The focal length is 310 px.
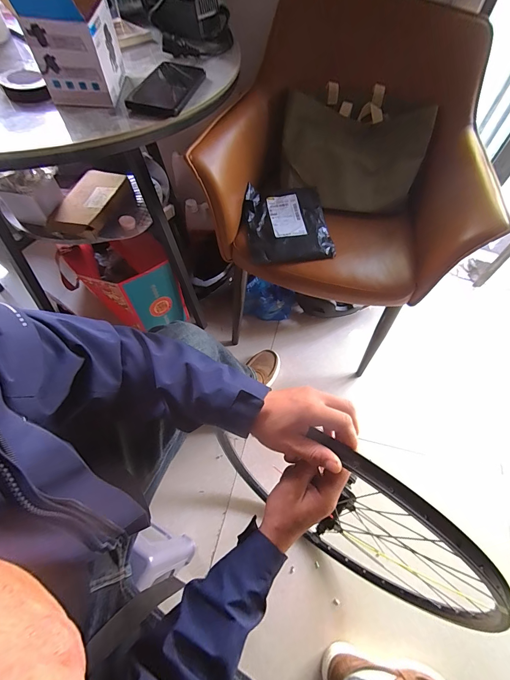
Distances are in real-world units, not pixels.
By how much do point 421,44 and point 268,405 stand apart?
83.4cm

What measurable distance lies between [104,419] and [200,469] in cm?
51.1

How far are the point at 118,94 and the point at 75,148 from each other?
127 mm

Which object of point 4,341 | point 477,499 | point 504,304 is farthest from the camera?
point 504,304

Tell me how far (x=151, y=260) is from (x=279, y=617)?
0.99 m

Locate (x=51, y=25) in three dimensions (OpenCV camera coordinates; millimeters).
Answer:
(-237, -373, 396)

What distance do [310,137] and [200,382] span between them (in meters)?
0.66

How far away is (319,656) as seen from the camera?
26.13 inches

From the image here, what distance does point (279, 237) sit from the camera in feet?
2.30

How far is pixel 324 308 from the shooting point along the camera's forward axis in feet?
3.30

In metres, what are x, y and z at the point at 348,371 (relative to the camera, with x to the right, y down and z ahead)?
(0.329, 0.109, 1.038)

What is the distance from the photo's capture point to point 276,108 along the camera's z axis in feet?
2.47

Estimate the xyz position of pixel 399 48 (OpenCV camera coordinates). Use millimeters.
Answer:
(320, -640, 662)

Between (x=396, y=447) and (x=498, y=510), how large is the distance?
0.30 meters

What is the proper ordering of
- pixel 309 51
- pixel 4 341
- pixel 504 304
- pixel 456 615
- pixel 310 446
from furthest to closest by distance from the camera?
1. pixel 504 304
2. pixel 309 51
3. pixel 456 615
4. pixel 310 446
5. pixel 4 341

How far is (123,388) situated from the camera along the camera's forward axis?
0.41 metres

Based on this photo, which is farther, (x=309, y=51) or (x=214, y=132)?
(x=309, y=51)

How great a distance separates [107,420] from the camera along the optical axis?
43.1 cm

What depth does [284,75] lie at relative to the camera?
0.72 m

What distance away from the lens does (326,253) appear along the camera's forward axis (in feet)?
2.26

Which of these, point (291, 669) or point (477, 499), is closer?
point (291, 669)

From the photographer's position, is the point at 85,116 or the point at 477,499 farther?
the point at 477,499

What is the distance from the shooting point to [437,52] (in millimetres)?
638
